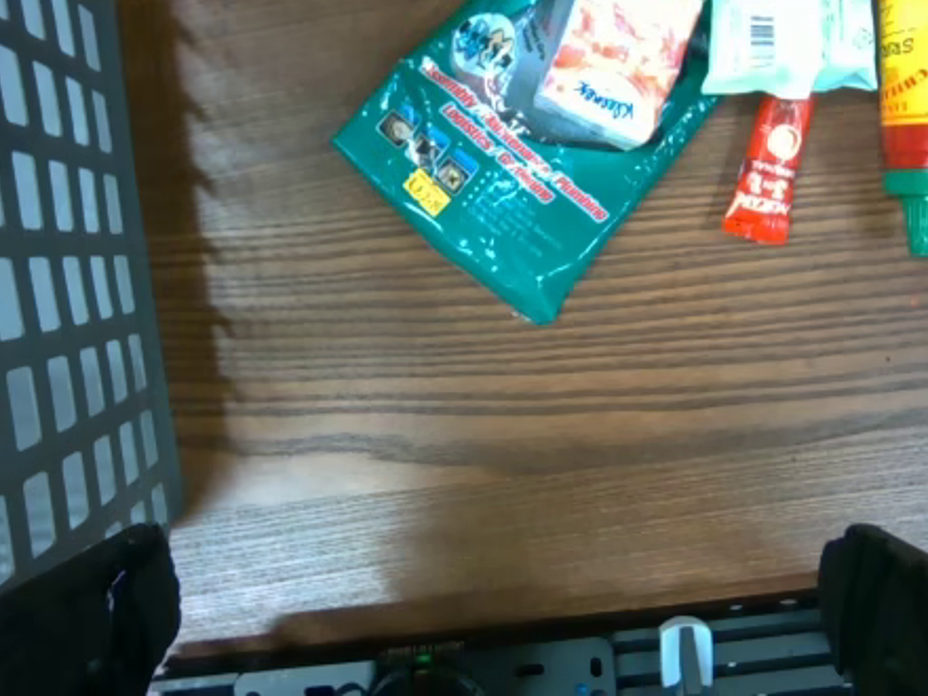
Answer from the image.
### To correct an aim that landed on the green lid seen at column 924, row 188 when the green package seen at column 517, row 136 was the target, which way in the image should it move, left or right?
left

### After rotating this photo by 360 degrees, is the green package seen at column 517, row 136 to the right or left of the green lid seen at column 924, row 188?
left

